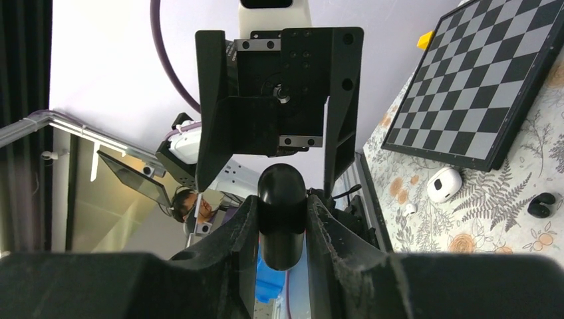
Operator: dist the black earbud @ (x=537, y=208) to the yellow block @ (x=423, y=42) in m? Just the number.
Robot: 0.493
